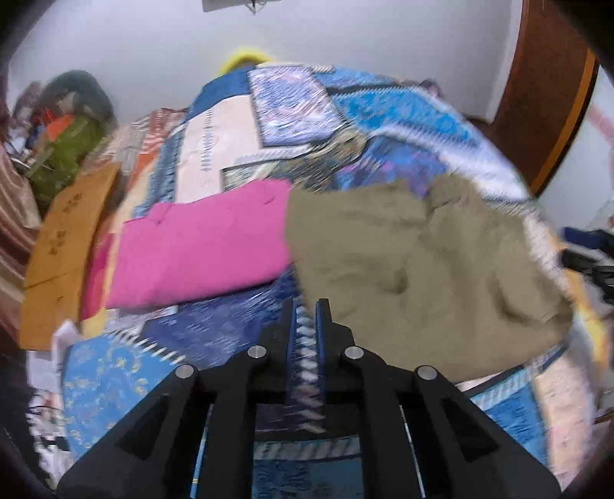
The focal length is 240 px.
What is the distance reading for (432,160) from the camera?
0.28m

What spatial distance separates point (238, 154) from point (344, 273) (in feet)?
1.01

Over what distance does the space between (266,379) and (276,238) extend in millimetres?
191

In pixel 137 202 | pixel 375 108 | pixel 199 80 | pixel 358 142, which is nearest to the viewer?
pixel 358 142

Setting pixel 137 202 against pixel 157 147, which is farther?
pixel 157 147

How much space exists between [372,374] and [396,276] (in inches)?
4.65

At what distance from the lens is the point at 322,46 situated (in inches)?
38.90

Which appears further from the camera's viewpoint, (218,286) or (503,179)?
(503,179)

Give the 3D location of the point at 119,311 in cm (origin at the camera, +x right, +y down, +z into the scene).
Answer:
(-21.5, 7.5, 19.8)

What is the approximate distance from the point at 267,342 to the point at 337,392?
0.03m

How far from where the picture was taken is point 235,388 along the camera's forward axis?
0.06 meters

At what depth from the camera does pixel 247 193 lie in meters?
0.30

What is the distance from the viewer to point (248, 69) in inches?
19.37

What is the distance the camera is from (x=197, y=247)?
24.1cm

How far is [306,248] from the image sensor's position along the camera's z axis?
0.646 ft

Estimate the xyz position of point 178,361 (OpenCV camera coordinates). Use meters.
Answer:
(-0.112, 0.100, 0.165)

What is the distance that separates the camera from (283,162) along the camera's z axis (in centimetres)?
37.5

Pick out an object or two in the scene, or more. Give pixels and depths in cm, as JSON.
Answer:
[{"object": "folded pink garment", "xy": [200, 250], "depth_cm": 23.9}, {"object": "patchwork bedspread", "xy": [291, 111], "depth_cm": 42.0}]
